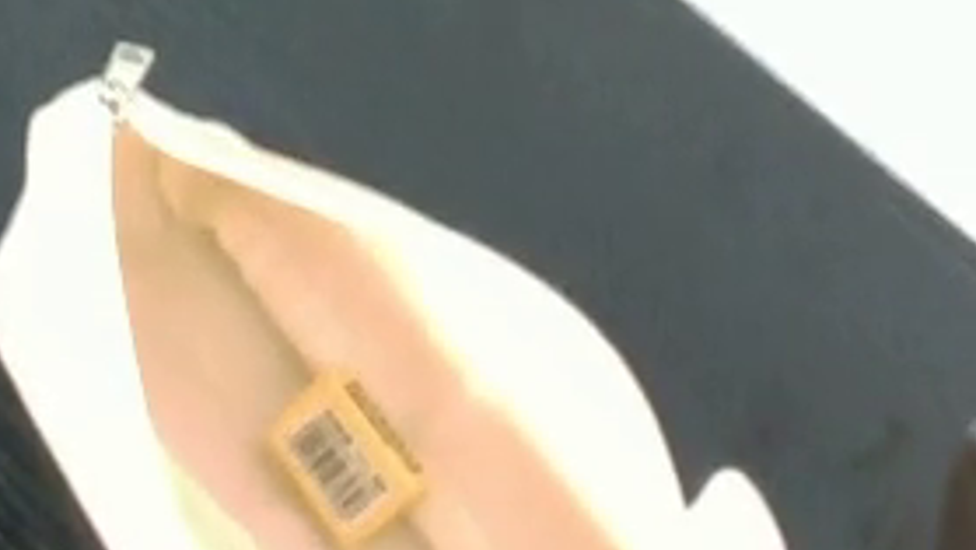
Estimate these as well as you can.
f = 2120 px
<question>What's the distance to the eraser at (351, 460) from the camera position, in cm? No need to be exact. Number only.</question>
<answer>45</answer>
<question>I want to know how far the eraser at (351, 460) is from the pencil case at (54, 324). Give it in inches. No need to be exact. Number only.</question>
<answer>3</answer>
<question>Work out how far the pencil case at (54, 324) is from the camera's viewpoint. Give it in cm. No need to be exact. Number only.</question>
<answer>48</answer>
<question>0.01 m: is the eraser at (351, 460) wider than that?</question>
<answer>yes</answer>
